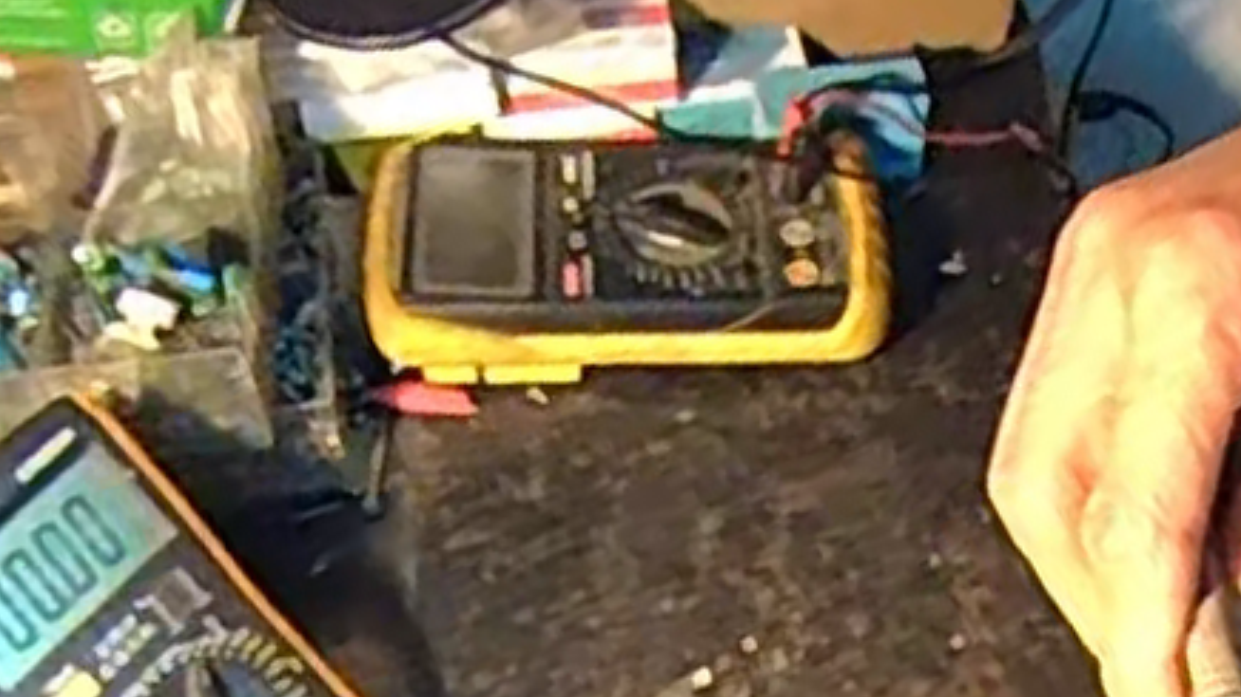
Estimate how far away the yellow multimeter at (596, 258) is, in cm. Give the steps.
Opposite edges: (359, 268), (892, 254)
True span ≈ 20.1 cm
Span in pixels = √((892 - 359)² + (268 - 254)²) = 533 px
Focal length ≈ 1790 px
Distance from the camera = focal length · true span / span in pixels = 1790 · 20.1 / 533 = 67.5 cm
